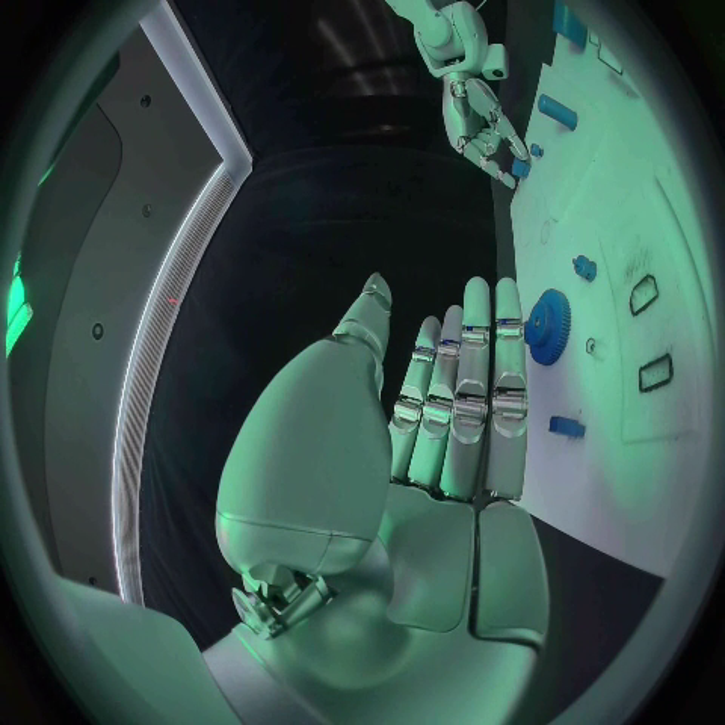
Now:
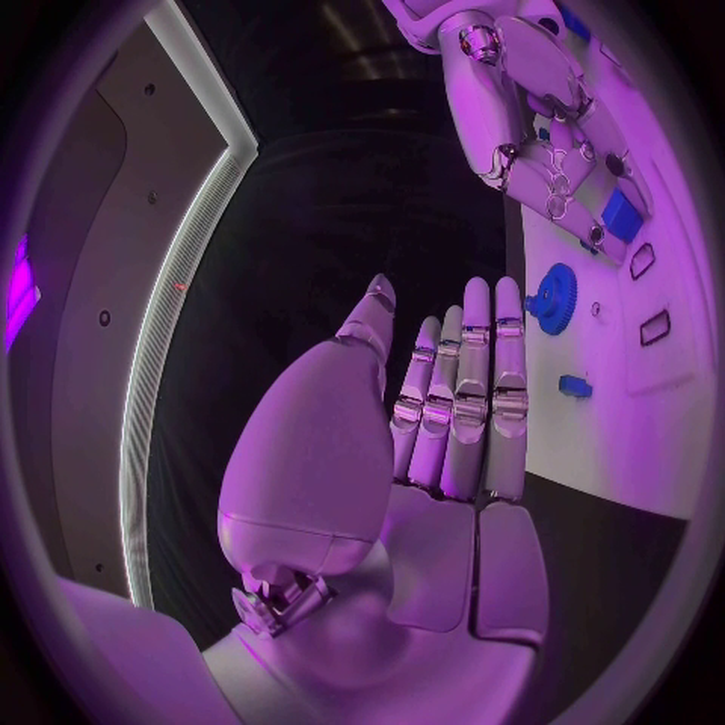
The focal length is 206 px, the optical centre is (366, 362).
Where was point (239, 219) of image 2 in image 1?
[232, 234]
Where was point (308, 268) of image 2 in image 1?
[299, 286]
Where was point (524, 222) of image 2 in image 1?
[515, 240]
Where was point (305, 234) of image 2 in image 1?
[297, 252]
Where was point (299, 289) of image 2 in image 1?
[290, 307]
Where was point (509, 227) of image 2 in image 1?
[500, 245]
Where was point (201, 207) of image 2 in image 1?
[195, 221]
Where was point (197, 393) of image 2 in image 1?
[189, 409]
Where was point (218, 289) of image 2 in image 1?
[210, 304]
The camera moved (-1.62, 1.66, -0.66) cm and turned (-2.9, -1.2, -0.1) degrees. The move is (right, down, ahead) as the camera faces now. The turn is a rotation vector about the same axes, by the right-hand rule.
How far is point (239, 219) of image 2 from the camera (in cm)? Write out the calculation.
In image 1: (232, 234)
Lens distortion: too large to triangulate
Depth ≈ 83.1 cm
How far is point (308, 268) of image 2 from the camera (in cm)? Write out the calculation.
In image 1: (299, 286)
Lens distortion: too large to triangulate
Depth ≈ 68.5 cm
